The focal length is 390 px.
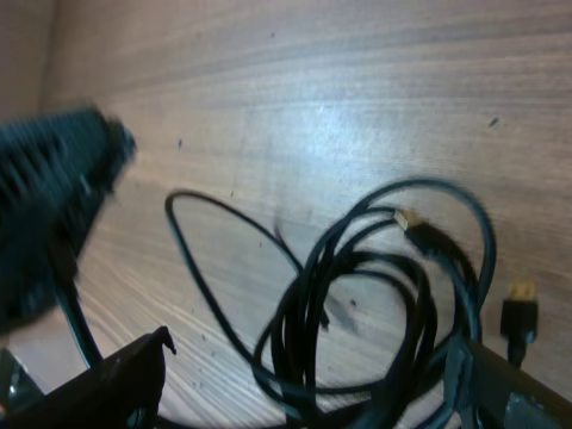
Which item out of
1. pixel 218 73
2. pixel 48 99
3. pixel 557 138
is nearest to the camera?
pixel 557 138

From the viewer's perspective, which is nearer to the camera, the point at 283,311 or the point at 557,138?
the point at 557,138

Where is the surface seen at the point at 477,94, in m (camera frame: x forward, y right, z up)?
(0.255, 0.131, 0.082)

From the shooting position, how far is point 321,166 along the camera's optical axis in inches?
13.34

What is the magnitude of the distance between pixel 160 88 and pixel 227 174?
18.7cm

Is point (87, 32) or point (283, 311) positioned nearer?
point (283, 311)

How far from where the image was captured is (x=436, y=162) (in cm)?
27.1

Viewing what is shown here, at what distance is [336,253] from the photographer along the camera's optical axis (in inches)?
12.70

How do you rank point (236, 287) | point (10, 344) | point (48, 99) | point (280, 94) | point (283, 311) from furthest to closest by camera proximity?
point (10, 344) > point (48, 99) > point (236, 287) > point (280, 94) > point (283, 311)

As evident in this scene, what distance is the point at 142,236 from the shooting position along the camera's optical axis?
525 mm

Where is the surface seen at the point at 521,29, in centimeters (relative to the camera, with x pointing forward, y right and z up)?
(24.0, 15.3, 12.1)

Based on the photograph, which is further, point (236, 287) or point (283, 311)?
point (236, 287)

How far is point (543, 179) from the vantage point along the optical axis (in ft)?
0.745

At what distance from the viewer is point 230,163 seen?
16.40 inches

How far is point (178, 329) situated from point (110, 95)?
14.98 inches

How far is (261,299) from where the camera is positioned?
0.376 meters

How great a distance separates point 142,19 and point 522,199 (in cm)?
55.1

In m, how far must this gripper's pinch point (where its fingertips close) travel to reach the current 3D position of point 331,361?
0.244

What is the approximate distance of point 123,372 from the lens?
0.076 m

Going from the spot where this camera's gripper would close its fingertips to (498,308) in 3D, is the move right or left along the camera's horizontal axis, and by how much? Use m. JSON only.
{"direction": "right", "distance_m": 0.131}

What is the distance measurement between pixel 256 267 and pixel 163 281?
16.2 centimetres

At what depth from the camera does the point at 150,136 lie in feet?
1.727

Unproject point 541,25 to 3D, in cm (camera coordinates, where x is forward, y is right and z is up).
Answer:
(23.2, 16.2, 12.0)

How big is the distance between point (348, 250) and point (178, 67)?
337mm

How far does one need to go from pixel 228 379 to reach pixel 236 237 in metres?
0.145

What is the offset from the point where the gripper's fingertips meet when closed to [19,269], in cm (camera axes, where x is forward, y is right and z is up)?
(3.7, -9.3, 1.6)

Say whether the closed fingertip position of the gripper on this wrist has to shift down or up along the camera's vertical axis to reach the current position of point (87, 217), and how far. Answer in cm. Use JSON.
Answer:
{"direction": "up", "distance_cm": 3.4}
